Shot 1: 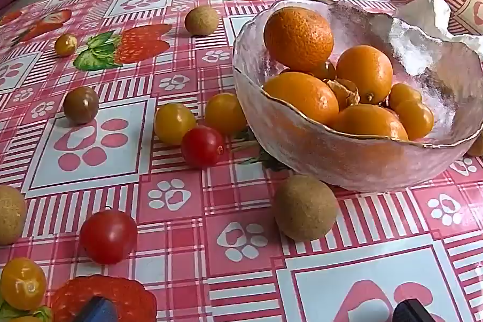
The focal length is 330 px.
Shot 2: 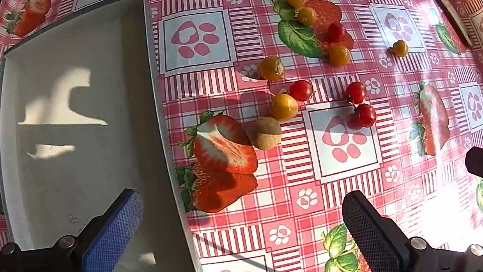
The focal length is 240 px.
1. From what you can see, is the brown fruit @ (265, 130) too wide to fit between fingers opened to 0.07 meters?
nope
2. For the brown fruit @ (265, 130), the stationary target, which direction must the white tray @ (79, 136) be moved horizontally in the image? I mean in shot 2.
right
